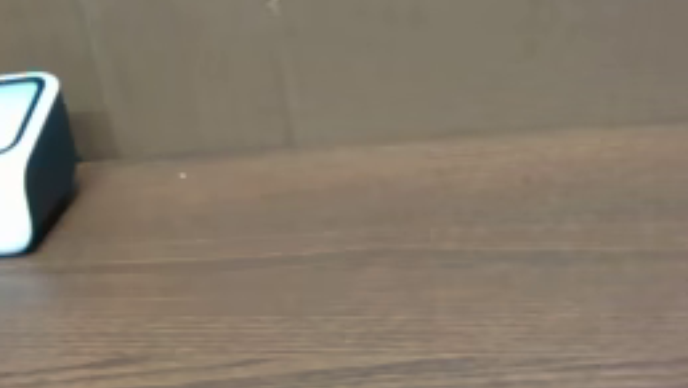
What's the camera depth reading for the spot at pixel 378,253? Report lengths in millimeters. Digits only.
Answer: 499
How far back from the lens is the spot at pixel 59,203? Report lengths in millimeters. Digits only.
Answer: 598
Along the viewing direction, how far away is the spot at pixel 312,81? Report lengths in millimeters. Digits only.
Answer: 629
